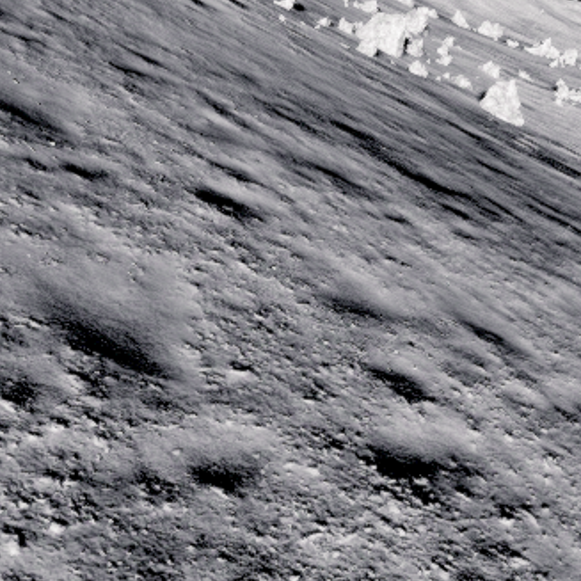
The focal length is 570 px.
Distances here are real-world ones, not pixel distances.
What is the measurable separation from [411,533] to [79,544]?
76.8 inches

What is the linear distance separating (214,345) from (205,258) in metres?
1.37

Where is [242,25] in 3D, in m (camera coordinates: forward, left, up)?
(17.05, 1.04, 6.85)

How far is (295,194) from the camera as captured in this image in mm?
8041

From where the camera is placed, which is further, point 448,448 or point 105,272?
point 105,272

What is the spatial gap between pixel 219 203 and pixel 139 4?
9221mm

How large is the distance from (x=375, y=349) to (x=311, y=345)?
2.20 ft

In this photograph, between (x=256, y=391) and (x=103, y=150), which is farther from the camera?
(x=103, y=150)

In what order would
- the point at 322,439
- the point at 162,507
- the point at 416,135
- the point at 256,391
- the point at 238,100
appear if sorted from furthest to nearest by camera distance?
1. the point at 416,135
2. the point at 238,100
3. the point at 256,391
4. the point at 322,439
5. the point at 162,507

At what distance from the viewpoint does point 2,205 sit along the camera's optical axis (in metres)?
5.55

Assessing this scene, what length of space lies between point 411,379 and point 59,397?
2.83m

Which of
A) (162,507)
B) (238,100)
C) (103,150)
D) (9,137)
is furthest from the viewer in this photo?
(238,100)

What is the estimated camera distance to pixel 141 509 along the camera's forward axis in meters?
3.21

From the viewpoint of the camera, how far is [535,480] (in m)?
4.31

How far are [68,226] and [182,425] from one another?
251 centimetres

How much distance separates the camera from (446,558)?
3390 millimetres

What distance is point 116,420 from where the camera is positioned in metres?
3.74

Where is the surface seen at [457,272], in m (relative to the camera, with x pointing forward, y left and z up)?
(7.64, -2.30, 0.23)

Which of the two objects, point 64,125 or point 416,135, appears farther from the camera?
point 416,135

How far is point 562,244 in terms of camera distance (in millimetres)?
10684

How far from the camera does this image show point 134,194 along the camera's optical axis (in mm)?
6514

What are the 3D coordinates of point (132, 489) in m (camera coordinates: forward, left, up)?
(3.31, 0.88, -1.15)

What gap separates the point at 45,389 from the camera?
381 cm
